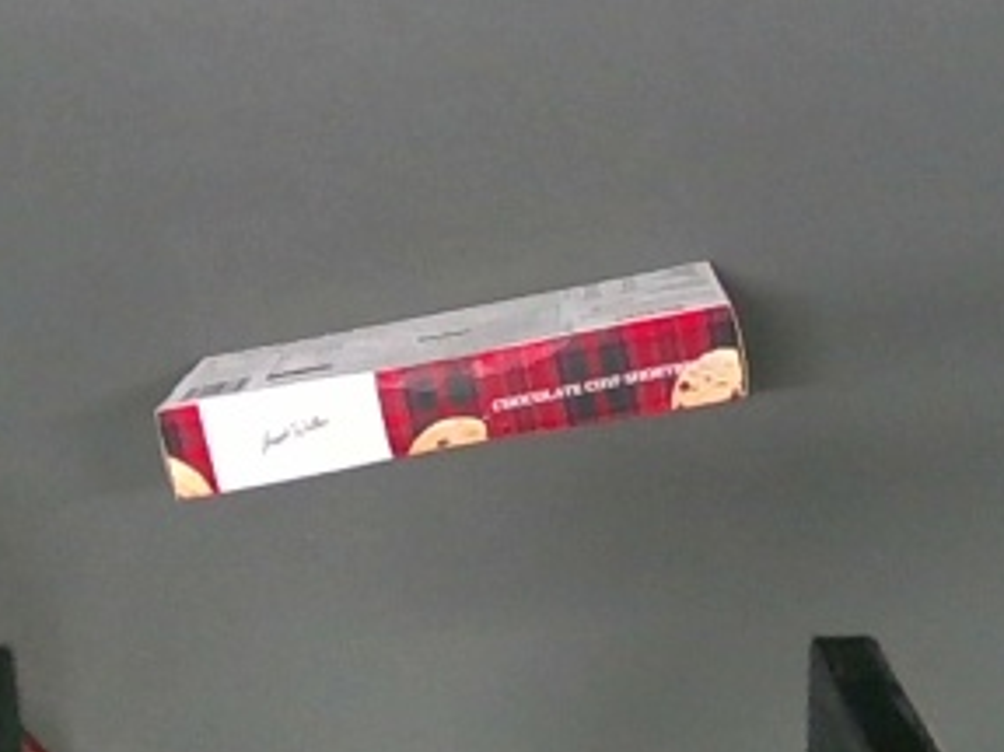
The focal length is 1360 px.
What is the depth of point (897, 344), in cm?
62.3
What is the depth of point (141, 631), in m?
0.658
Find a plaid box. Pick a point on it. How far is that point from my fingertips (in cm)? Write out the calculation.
Where the fingertips would meet: pixel (402, 645), depth ≈ 16.3 cm
Plaid box: pixel (627, 348), depth ≈ 54.0 cm
Ahead = object depth - fingertip depth = 54.0 - 16.3 = 37.7 cm
Right of the fingertips ≈ 6.2 cm
Down from the fingertips ≈ 0.2 cm
Distance = √(ahead² + right² + down²) = √(37.7² + 6.2² + 0.2²) = 38.2 cm
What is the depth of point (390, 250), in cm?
61.9
